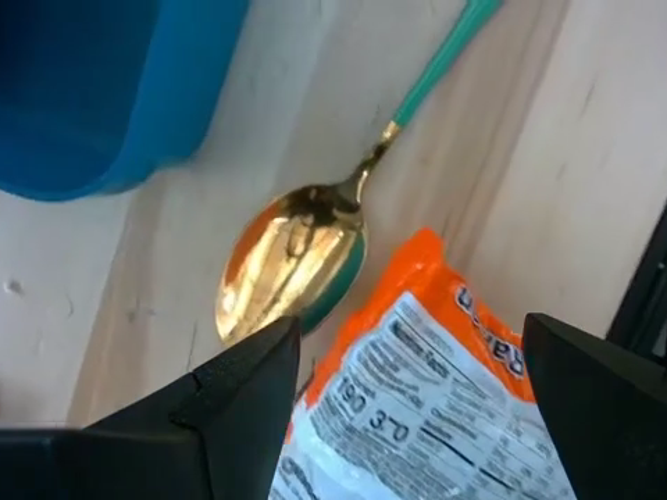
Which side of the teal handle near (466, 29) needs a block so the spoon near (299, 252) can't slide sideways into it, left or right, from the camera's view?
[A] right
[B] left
B
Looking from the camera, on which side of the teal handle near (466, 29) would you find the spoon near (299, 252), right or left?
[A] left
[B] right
A
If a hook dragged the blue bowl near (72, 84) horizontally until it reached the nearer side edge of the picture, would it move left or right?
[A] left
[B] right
A
